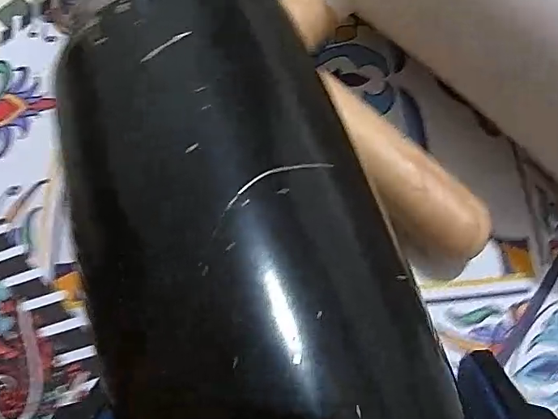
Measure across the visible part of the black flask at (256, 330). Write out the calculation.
Actual span: about 5.8 cm
Endpoints: (109, 391), (409, 268)
Span in pixels = sqrt((409 - 109)^2 + (391 - 268)^2) = 324 px
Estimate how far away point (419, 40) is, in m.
0.131
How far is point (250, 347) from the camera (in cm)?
7.3
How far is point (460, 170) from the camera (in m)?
0.150
